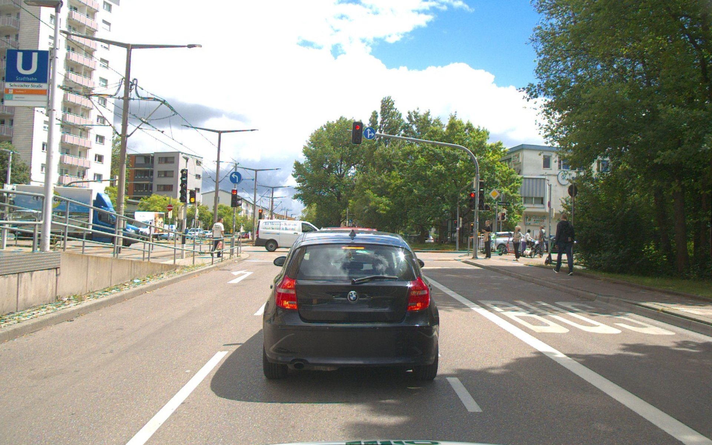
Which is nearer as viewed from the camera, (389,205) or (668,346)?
(668,346)

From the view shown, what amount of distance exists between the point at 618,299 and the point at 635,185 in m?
8.86

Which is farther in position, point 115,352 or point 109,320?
point 109,320

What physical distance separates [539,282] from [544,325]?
26.4ft

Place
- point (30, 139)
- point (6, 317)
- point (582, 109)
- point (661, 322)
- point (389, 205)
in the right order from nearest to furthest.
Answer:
point (6, 317)
point (661, 322)
point (582, 109)
point (389, 205)
point (30, 139)

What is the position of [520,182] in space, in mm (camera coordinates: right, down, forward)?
(15683, -3470, 59368)

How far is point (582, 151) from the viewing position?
52.3 ft

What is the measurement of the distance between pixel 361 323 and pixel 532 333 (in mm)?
4421

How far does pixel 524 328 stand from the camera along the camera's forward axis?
9.20 m

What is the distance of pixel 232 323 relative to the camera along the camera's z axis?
9.19m

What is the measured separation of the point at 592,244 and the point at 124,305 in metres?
17.0

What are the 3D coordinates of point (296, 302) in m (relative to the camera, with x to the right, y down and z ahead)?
(-0.58, 0.71, 5.37)

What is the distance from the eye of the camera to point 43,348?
23.6 feet

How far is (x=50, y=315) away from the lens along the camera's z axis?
8.82 m

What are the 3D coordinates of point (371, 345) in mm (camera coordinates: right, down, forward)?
(79, 1048, 5199)

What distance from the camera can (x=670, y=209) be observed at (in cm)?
2107

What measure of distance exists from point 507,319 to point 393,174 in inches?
2235

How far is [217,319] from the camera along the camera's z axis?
9.61m

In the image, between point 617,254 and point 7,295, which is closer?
point 7,295

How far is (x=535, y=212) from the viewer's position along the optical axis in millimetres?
64135

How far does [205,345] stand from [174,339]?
1.72 ft

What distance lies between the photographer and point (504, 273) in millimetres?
20426

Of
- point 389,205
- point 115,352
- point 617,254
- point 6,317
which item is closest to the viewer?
point 115,352
